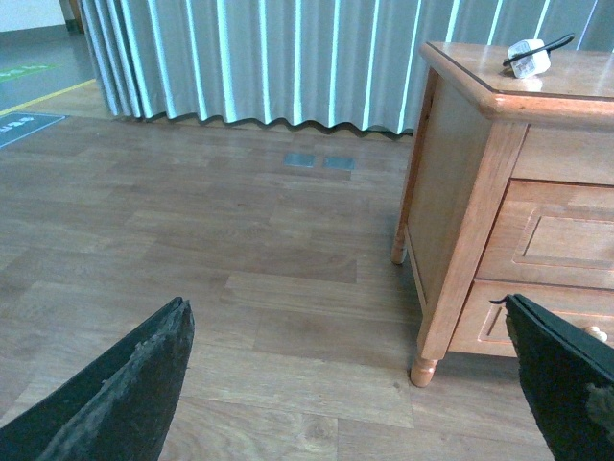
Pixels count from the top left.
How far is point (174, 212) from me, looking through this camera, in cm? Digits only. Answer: 116.5
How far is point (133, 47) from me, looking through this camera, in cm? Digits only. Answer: 165.9
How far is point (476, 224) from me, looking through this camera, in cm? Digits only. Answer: 46.9
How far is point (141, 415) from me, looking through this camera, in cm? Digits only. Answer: 7.4
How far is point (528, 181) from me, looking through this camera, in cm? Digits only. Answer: 43.5
